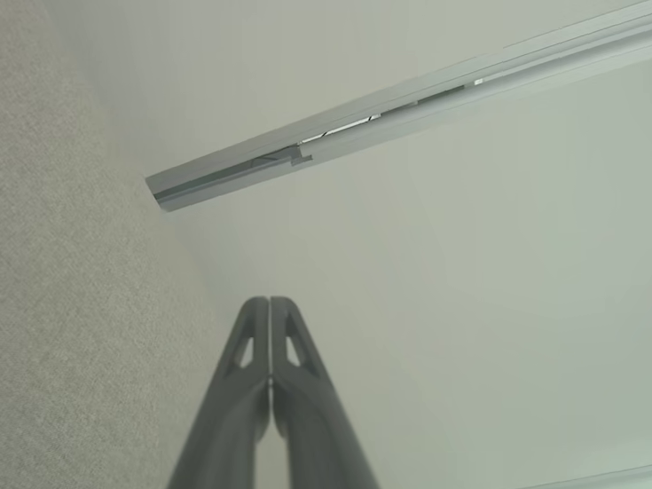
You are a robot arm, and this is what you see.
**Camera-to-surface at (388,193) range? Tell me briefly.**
Estimated at 65.0 centimeters.

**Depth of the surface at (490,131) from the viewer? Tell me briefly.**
I'd say 60.4 centimeters.

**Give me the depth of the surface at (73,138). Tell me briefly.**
Around 26.5 centimeters.

